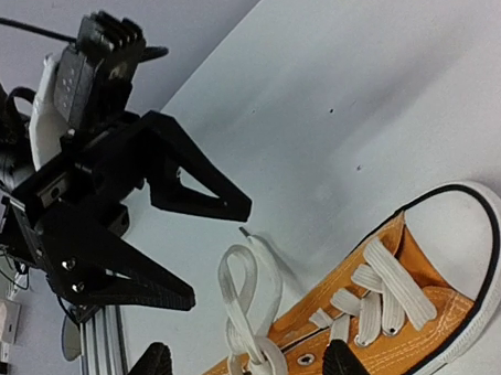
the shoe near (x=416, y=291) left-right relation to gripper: right
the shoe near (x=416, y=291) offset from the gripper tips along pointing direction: 0.053 metres
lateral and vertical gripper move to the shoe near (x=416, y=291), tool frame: 0.075 metres right, 0.034 metres down
